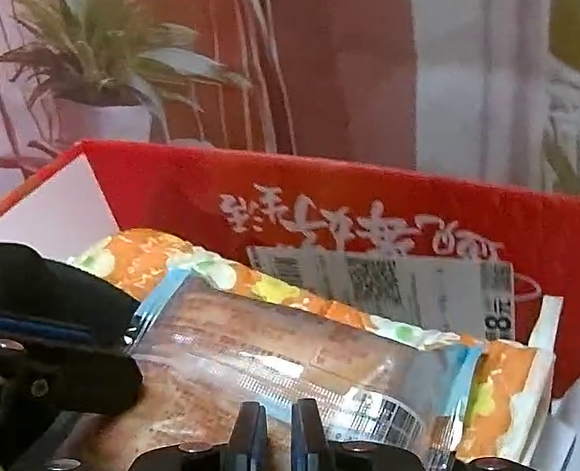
> How far off is pixel [388, 227] from whoever took this picture?
26.2 cm
> Report the point-to-point distance between pixel [573, 274] and pixel [388, 227].
8.1 cm
> What's the distance to pixel [400, 16] from the camera position?
39.8 cm
> Determine whether pixel [531, 43] is located at a distance greater than 20 cm from the camera. Write 1 for yes and 0 for no.
1
